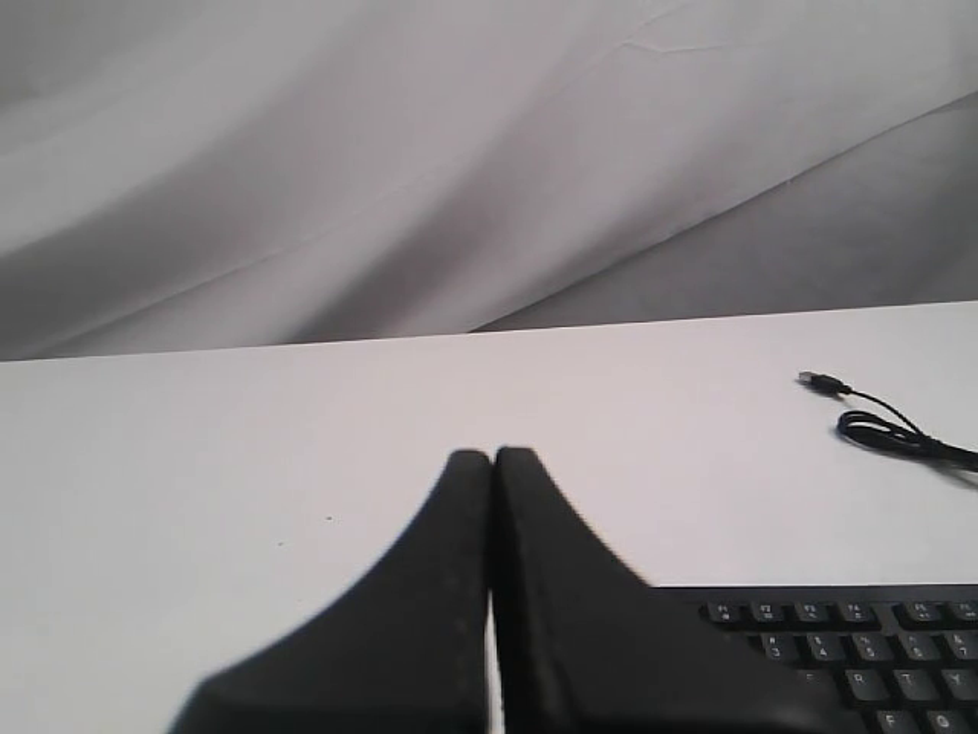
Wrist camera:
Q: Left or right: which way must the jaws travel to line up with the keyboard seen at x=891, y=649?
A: The answer is right.
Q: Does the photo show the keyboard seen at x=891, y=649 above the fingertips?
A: No.
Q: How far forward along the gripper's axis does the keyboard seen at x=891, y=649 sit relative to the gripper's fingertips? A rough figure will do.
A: Roughly 15 centimetres.
